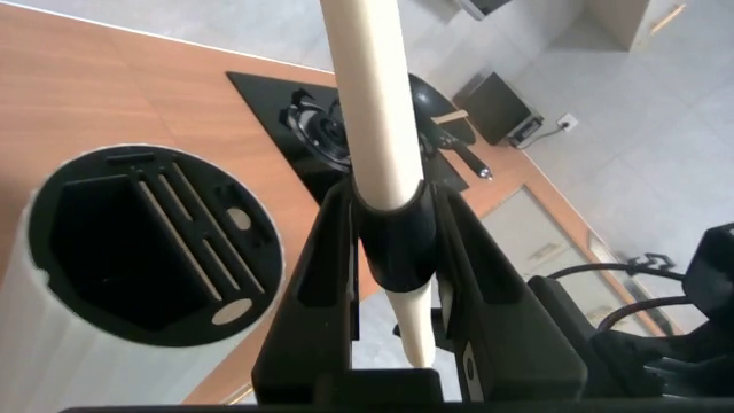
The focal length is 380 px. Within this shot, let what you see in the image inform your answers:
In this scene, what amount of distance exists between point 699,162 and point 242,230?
2053 millimetres

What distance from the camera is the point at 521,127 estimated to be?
5.672 feet

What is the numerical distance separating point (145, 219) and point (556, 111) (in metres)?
2.08

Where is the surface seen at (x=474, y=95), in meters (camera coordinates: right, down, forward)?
(0.506, -0.542, 1.738)

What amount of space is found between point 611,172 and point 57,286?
6.990 ft

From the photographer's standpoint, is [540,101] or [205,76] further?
[540,101]

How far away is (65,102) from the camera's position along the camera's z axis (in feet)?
1.55

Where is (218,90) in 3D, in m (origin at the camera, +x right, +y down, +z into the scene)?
(-0.288, -0.237, 0.722)

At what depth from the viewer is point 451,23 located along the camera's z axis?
1.24 m

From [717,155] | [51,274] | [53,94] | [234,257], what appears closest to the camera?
[51,274]

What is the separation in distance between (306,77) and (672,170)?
5.604 ft

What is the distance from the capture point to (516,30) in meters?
1.54

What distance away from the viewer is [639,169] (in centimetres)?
173.9

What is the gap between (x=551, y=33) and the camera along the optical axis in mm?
1804

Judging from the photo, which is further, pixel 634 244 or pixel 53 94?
pixel 634 244

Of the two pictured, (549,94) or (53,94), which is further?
(549,94)

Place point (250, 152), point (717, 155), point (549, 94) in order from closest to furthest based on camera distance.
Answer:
point (250, 152) < point (717, 155) < point (549, 94)

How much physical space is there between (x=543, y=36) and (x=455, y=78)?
0.56 meters

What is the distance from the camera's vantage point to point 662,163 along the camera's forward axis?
1.70 m

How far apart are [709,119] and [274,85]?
5.835ft

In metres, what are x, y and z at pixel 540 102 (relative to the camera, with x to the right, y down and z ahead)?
(0.914, -0.570, 1.936)

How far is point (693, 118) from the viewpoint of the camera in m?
1.59

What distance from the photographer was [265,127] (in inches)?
29.28
